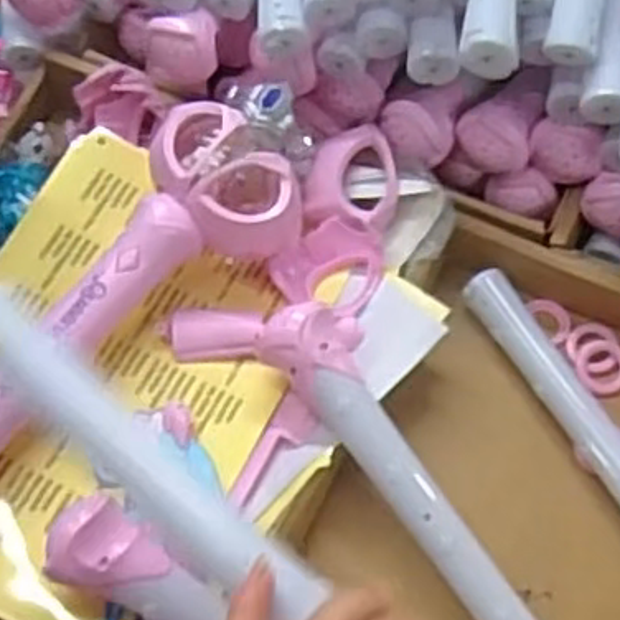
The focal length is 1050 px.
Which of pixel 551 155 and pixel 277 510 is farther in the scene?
pixel 551 155

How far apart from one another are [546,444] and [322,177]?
234mm

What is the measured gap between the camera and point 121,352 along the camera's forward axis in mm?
697

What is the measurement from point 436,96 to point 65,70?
0.293m

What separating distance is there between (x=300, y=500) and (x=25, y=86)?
40.5cm

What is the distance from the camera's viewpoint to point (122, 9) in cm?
81.8

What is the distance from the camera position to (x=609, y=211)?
704mm

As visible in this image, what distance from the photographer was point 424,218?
0.717 meters

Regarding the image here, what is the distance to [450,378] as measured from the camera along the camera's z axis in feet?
2.385

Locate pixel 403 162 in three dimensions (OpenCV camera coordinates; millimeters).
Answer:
(66, -104, 731)

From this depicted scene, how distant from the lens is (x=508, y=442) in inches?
27.53

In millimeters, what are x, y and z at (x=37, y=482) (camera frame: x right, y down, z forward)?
(-165, 104, 658)

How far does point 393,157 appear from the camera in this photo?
0.724 meters

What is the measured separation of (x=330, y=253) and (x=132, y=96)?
0.645 feet

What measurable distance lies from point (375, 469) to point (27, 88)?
1.393ft

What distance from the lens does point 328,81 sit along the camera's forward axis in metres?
0.743

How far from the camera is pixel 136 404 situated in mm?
678

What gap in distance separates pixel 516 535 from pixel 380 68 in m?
0.335

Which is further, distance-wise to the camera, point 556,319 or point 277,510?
point 556,319

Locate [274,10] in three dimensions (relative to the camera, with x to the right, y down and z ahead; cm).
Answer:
(-2.3, -19.4, 67.3)

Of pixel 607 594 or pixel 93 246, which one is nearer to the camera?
pixel 607 594
